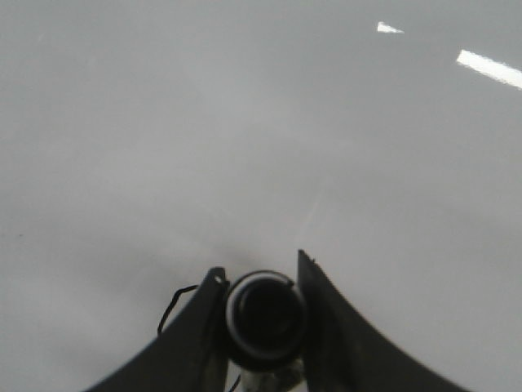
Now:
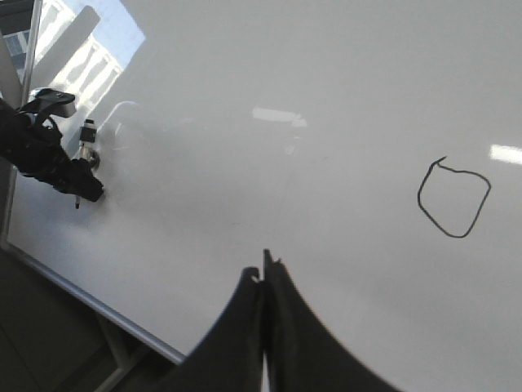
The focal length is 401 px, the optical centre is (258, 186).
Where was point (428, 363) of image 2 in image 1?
out of view
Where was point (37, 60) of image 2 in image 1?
out of view
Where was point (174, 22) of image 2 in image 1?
out of view
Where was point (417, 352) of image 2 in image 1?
out of view
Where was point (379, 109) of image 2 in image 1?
[99, 169]
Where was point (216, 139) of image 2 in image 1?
out of view
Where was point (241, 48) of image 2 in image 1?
out of view
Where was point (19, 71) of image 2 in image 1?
out of view
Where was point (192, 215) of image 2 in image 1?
out of view
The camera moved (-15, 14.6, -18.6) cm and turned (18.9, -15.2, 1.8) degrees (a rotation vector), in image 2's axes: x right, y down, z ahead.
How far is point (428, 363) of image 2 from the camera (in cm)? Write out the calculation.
In image 1: out of view, so can't triangulate
Estimated depth ≈ 38.0 cm
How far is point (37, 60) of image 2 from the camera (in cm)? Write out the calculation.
In image 1: out of view, so can't triangulate
Estimated depth ≈ 74.6 cm
